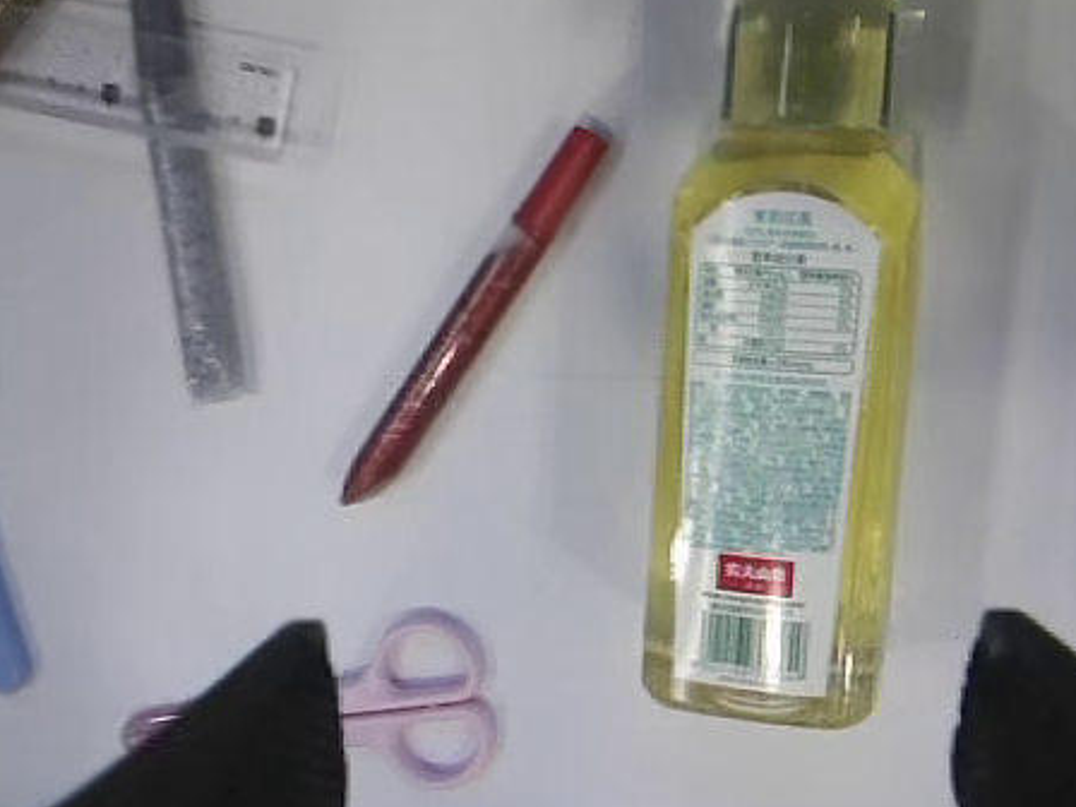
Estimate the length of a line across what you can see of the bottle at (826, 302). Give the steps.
Real size ≈ 5.8 cm
Edge pixels: (671, 291), (913, 309)
Apparent size = √((913 − 671)² + (309 − 291)²) = 243 px
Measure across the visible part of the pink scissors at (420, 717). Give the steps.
Real size ≈ 5.4 cm
Edge pixels: (420, 611), (420, 781)
Apparent size = 781 − 611 = 170 px
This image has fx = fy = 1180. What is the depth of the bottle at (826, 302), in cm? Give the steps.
Depth = focal length × real size ÷ apparent size = 1180 × 5.8 ÷ 243 = 28.2 cm
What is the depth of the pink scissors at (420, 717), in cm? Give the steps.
Depth = focal length × real size ÷ apparent size = 1180 × 5.4 ÷ 170 = 37.5 cm
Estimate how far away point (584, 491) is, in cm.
34.8
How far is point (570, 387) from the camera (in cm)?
34.6
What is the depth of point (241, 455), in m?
0.370
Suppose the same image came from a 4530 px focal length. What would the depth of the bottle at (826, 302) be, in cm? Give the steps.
Depth = focal length × real size ÷ apparent size = 4530 × 5.8 ÷ 243 = 108.1 cm
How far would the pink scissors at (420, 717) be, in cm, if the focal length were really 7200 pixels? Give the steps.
Depth = focal length × real size ÷ apparent size = 7200 × 5.4 ÷ 170 = 228.7 cm
